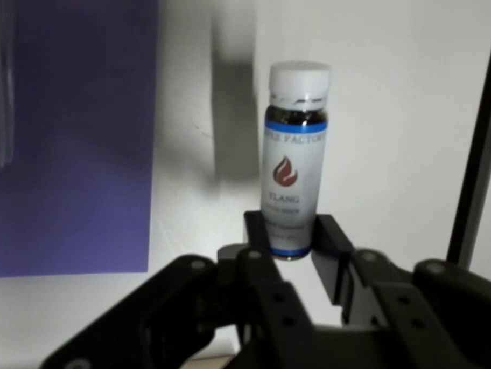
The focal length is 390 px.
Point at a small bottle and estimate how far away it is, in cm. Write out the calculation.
Position in the image: (300, 79)
Edges: (262, 158), (321, 162)
Apparent size = √((321 − 262)² + (162 − 158)²) = 59 px
Actual size ≈ 2.2 cm
Depth = focal length × actual size / apparent size = 390 × 2.2 / 59 = 14.5 cm
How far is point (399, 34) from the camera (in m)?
0.213
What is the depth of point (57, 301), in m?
0.211
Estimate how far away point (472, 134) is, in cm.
23.9
